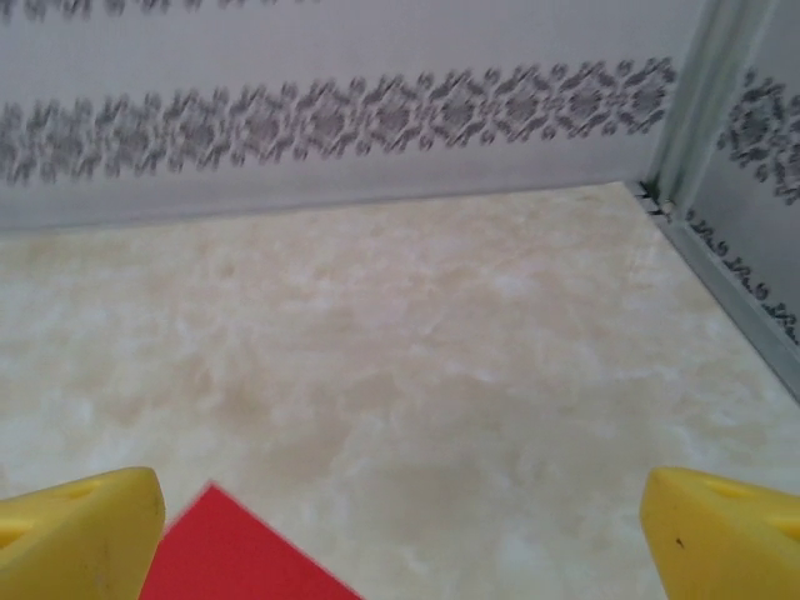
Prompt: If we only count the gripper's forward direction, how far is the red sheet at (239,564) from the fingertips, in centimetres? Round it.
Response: about 9 cm

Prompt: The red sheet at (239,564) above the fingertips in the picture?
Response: no

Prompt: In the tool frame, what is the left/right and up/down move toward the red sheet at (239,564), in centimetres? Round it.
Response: left 8 cm, then down 14 cm

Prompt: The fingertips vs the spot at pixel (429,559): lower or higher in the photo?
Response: higher

